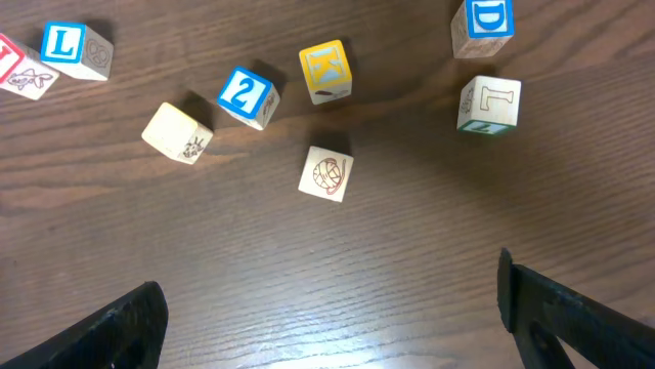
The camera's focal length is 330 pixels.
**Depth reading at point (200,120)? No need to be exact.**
257 millimeters

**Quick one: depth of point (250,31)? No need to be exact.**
262 millimeters

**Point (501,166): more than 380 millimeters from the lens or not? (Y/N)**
N

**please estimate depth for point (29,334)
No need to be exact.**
248 millimeters

